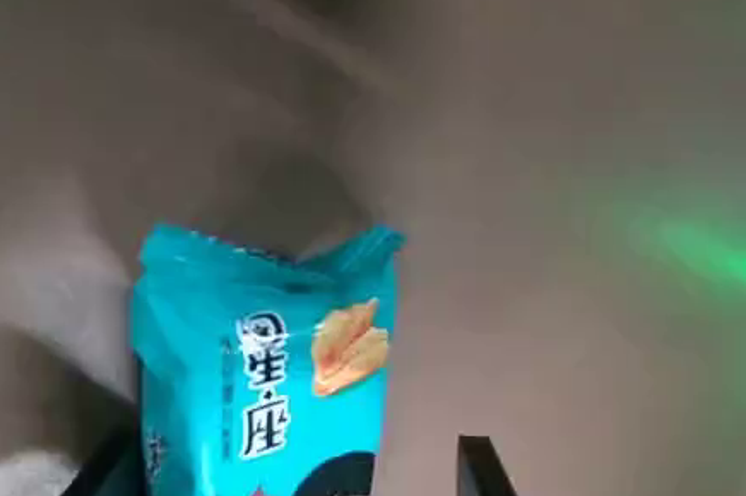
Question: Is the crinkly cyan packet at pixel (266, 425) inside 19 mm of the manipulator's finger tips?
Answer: Nope.

